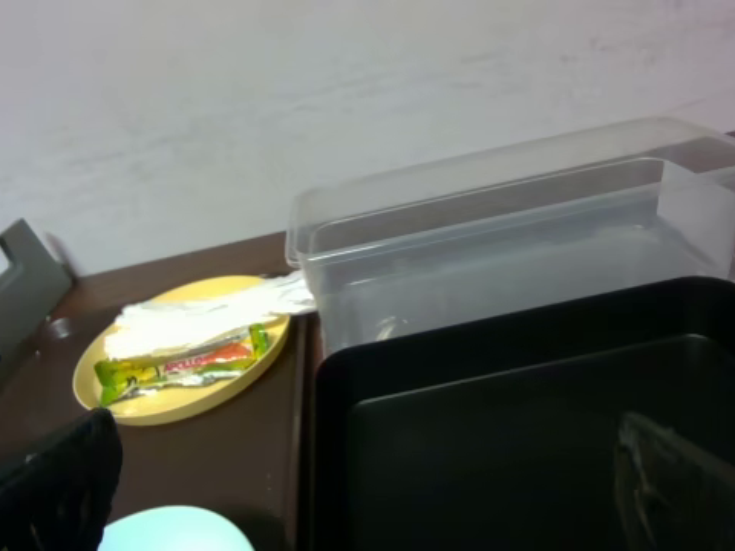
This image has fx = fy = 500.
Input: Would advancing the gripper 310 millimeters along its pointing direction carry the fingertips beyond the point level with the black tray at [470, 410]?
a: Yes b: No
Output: a
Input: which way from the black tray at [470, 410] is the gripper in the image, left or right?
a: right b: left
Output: b
